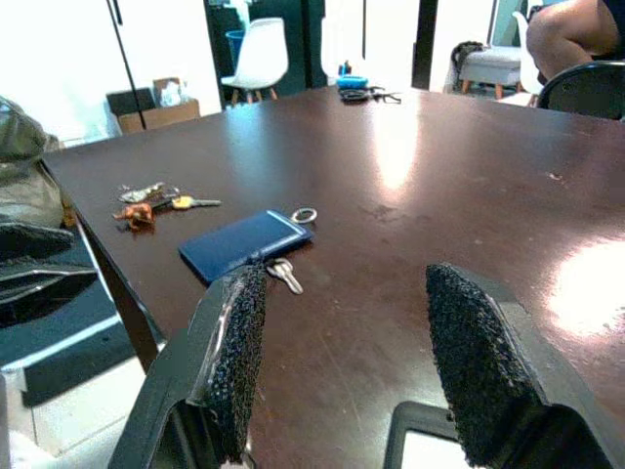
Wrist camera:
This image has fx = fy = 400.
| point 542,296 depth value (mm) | 276 |
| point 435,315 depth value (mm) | 105 |
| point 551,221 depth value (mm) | 373 |
